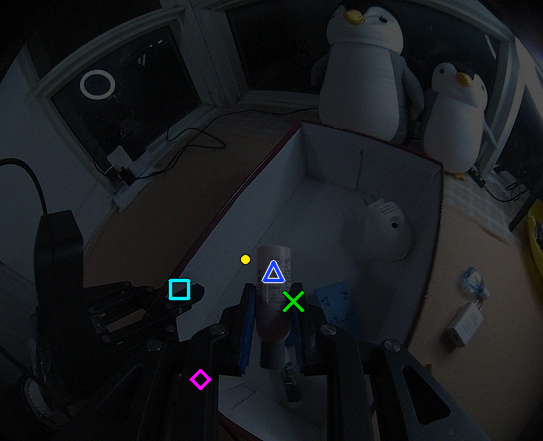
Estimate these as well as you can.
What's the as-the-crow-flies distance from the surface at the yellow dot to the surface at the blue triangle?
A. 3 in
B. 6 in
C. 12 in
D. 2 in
B.
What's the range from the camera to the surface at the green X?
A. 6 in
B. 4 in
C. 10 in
B.
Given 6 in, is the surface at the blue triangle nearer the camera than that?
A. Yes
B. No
A.
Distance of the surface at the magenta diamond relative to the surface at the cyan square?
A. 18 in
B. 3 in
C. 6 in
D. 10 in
C.
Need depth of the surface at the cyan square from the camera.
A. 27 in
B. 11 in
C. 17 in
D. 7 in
D.
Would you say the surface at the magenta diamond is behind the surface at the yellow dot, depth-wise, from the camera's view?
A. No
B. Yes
A.
